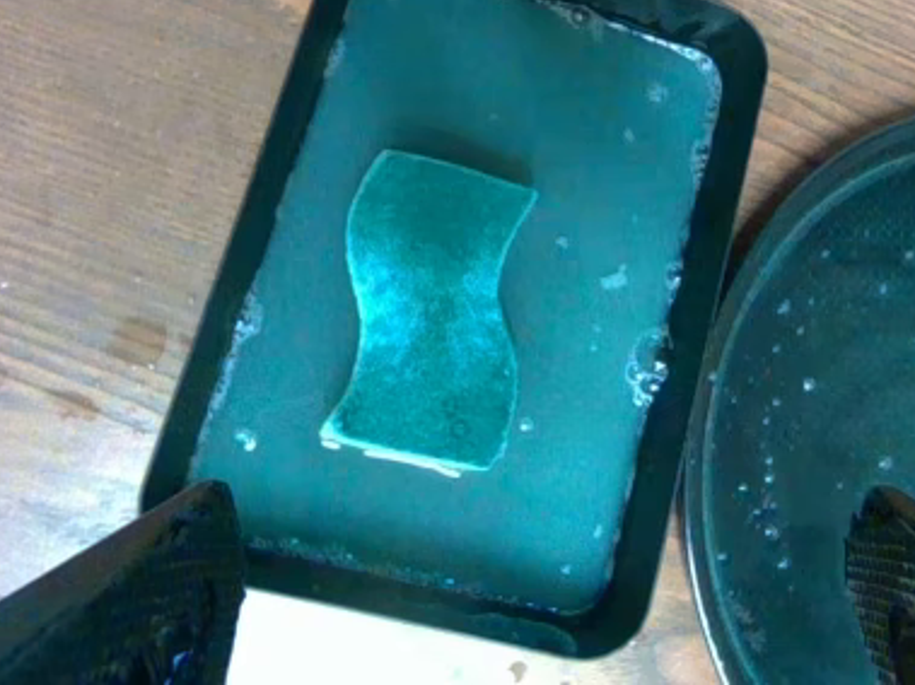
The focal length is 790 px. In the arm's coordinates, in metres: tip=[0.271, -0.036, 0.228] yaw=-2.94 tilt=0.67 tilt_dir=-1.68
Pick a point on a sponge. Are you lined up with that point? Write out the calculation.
Sponge: pixel (426, 309)
Spot straight below the gripper: (415, 433)
Gap right in the picture ~ 0.002 m
Gap up in the picture ~ 0.046 m
Picture right, in the arm's axes = (cos(yaw), sin(yaw)) = (cos(-2.94), sin(-2.94)) = (-0.980, -0.200)
Picture up, in the arm's axes = (-sin(yaw), cos(yaw)) = (0.200, -0.980)
Move = gap right * picture right + gap up * picture up = 0.002 * (-0.980, -0.200) + 0.046 * (0.200, -0.980) = (0.007, -0.045) m
Goal = tip + move = (0.271, -0.036) + (0.007, -0.045) = (0.278, -0.081) m
Distance to move = sqrt(0.007**2 + (-0.045)**2) = 0.046 m
Lined up (within 0.02 m)? 0.046 >= 0.02, so no
